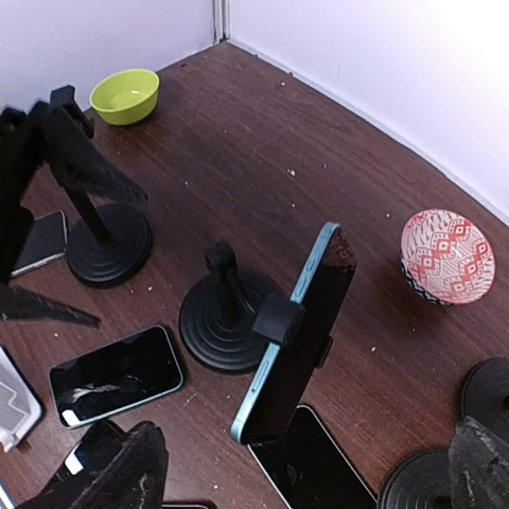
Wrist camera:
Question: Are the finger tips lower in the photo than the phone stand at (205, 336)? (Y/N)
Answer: Y.

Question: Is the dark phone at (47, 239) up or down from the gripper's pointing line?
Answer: To aim directly at the dark phone at (47, 239), the end effector must shift, in its own frame, down.

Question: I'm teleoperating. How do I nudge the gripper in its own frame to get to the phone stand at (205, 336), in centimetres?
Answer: Shift 9.6 centimetres to the left, 12.5 centimetres down and 21.5 centimetres forward.

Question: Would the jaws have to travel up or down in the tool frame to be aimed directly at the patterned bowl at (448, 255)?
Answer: Move the gripper down.

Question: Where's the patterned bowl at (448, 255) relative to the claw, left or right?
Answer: Easy: right.

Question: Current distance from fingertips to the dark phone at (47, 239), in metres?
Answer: That's about 0.441 metres.

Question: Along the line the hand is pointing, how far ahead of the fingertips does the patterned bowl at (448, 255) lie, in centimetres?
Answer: Roughly 32.1 centimetres ahead of the tips.

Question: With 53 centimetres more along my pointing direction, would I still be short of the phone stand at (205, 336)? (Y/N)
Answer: N.

